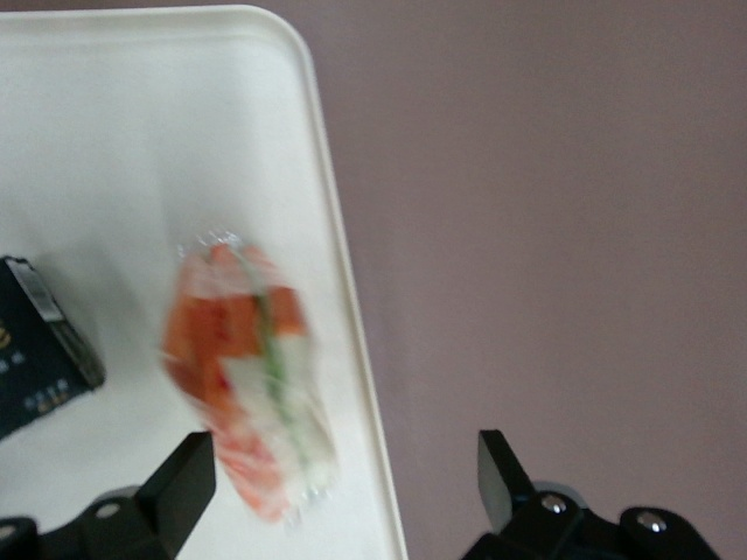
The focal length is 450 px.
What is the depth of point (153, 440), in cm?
23.6
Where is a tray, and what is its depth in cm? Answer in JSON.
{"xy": [140, 140], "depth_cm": 23.8}
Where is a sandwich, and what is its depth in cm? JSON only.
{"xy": [248, 373], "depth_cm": 22.1}
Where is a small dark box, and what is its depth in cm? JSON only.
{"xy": [41, 350], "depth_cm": 19.8}
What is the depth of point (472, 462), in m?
0.28
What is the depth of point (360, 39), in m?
0.27
